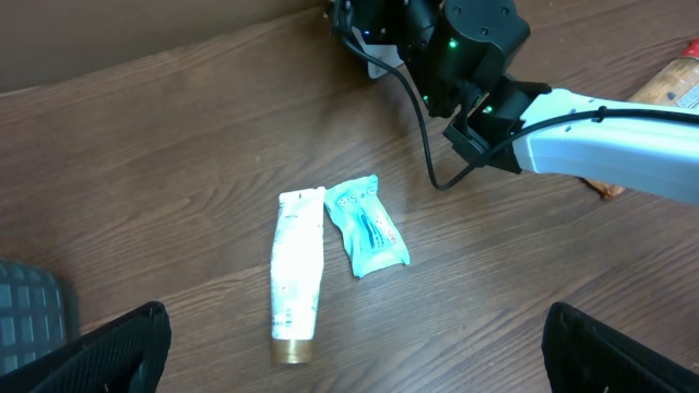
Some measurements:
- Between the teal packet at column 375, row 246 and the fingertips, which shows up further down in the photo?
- The fingertips are further down in the photo.
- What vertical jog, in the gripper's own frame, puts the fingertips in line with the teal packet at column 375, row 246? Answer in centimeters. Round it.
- Move the gripper 18 cm down.
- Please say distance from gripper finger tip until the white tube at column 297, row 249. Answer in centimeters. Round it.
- About 36 cm.
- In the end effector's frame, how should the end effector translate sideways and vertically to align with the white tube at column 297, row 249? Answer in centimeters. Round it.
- Go 7 cm left and 18 cm down.
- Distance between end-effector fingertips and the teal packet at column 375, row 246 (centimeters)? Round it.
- About 36 cm from the teal packet at column 375, row 246.
